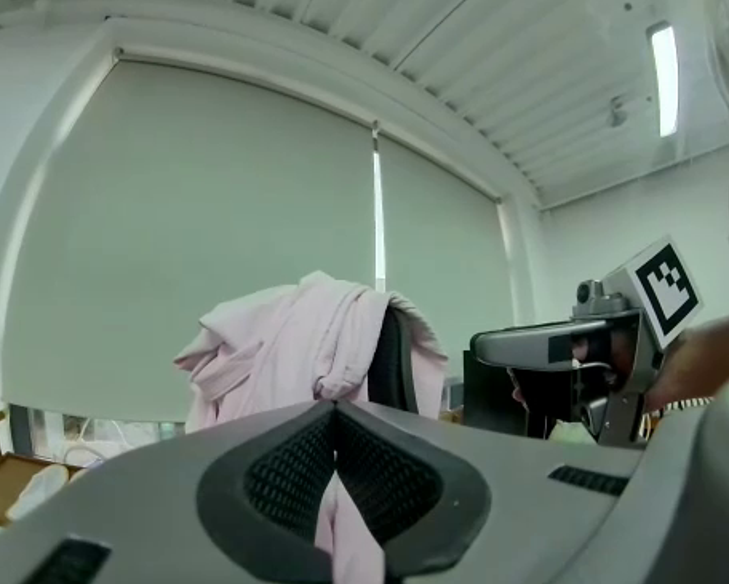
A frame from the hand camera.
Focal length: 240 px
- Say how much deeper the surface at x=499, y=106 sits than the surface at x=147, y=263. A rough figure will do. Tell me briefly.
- Depth difference is 0.96 m.
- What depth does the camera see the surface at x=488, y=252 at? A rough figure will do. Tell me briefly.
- Its depth is about 2.26 m.
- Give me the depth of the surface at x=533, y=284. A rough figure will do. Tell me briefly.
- Somewhere near 2.33 m.
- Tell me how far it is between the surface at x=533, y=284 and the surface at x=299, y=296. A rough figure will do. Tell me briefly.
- Roughly 2.79 m in a straight line.
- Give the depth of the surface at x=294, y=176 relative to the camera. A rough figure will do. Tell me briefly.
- 1.18 m, roughly.
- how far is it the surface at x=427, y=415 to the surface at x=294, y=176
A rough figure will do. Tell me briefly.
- My estimate is 1.29 m.
